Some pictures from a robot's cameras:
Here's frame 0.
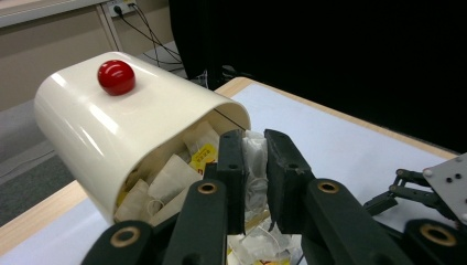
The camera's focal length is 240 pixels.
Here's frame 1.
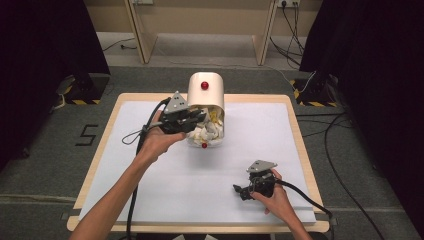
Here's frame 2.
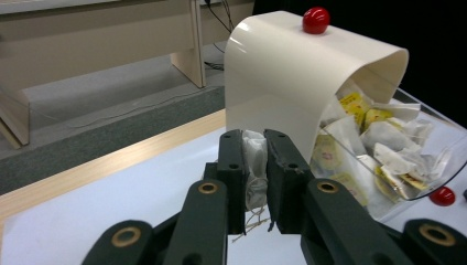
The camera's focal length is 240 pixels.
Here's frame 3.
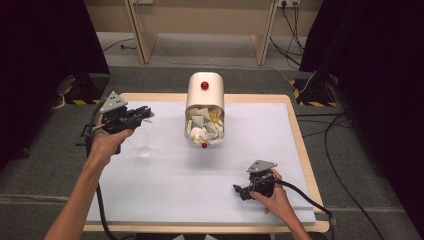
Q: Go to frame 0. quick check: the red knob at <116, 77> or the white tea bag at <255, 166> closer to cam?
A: The white tea bag
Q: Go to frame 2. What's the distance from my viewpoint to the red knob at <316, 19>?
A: 22.9 cm
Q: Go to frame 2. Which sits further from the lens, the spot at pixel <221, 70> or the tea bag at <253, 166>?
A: The spot at pixel <221, 70>
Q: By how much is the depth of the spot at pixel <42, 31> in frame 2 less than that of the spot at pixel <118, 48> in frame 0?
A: 31.3 cm
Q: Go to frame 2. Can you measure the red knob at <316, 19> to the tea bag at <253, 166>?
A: 19.1 cm
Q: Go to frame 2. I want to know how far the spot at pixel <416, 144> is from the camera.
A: 23.5 cm
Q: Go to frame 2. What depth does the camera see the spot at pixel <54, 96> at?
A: 177.7 cm
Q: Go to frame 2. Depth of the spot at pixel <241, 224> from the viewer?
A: 8.2 cm
